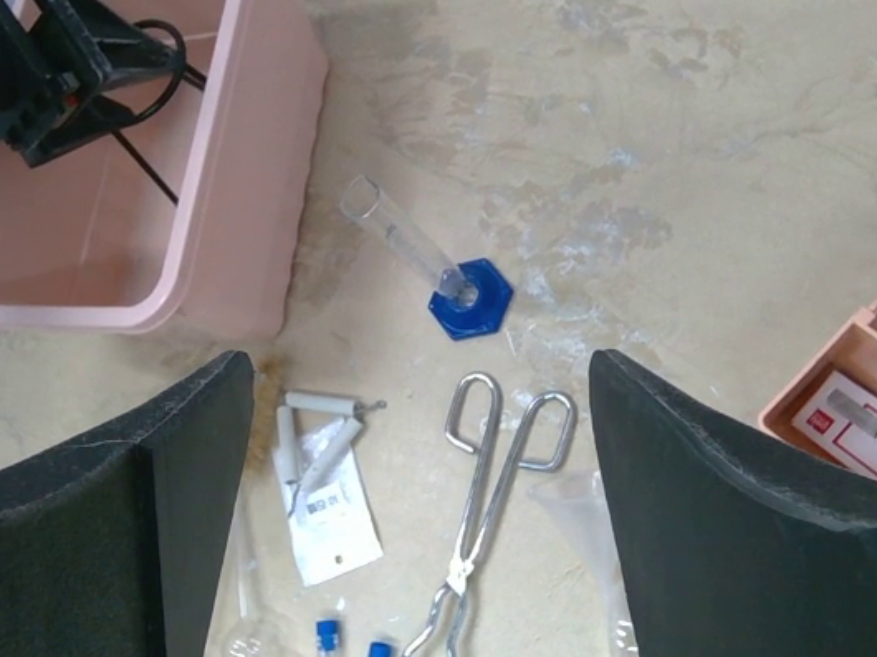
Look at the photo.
The gripper needs to line up with the small plastic bag at (566, 497); what side-to-side move does that take? Measure in inches. Round it.
3 in right or so.
Estimate how much forward motion is left before the fingertips come level with the small plastic bag at (566, 497). Measure in inches. Round it.
Still 3 in.
